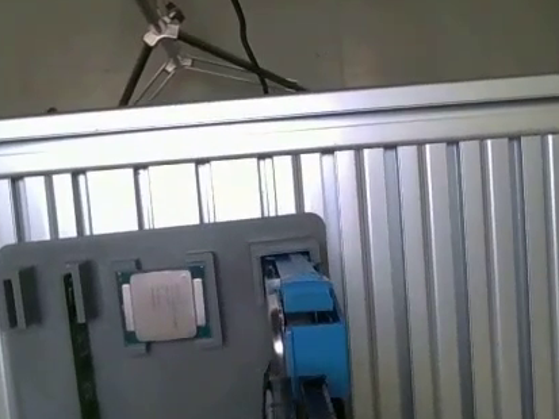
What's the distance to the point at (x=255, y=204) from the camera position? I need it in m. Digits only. 0.338
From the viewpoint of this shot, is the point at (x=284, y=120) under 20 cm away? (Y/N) N
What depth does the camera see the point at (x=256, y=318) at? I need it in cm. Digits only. 33.1
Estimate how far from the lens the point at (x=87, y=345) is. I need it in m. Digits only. 0.321
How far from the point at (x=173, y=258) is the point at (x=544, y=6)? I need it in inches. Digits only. 45.4
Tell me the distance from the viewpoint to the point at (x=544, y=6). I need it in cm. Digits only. 117.0
